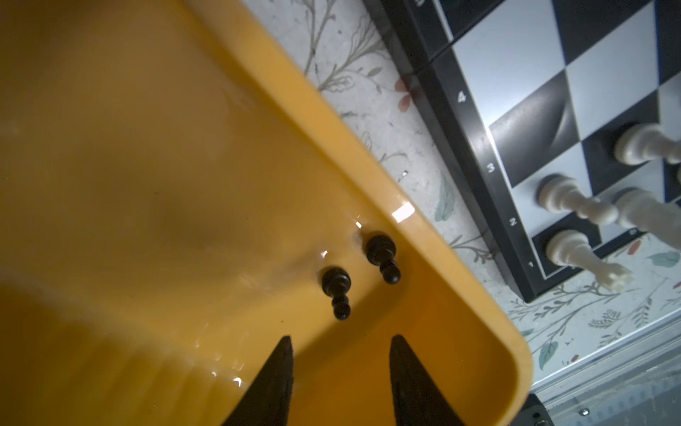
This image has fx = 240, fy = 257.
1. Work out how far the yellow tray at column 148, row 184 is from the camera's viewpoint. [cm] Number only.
9.9
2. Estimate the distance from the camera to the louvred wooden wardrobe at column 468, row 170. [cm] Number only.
Louvred wooden wardrobe not visible.
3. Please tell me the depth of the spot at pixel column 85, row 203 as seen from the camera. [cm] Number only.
9.9
